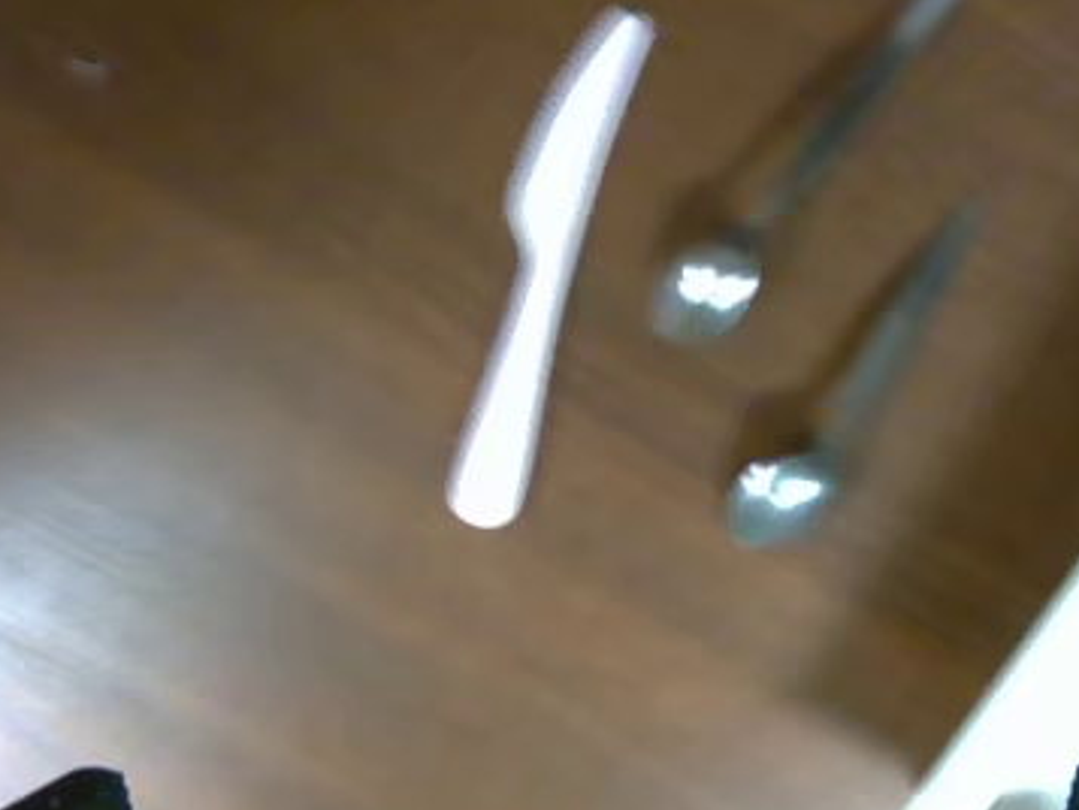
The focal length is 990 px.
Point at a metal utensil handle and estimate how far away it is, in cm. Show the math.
Position in the image: (890, 349)
Edge pixels: (835, 445), (969, 202)
Size in the image = sqrt((969 - 835)**2 + (445 - 202)**2) = 277 px
Actual size ~ 8.7 cm
Depth = focal length * actual size / size in the image = 990 * 8.7 / 277 = 31.1 cm
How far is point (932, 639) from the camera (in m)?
0.341
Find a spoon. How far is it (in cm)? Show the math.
Position in the image: (790, 485)
Edge pixels: (745, 541), (972, 239)
Size in the image = sqrt((972 - 745)**2 + (541 - 239)**2) = 378 px
Actual size ~ 12.2 cm
Depth = focal length * actual size / size in the image = 990 * 12.2 / 378 = 32.0 cm
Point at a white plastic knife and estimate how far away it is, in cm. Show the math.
Position in the image: (566, 149)
Edge pixels: (467, 521), (607, 14)
Size in the image = sqrt((607 - 467)**2 + (521 - 14)**2) = 526 px
Actual size ~ 17.5 cm
Depth = focal length * actual size / size in the image = 990 * 17.5 / 526 = 32.9 cm
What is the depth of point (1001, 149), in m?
0.302
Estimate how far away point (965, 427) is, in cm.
32.3
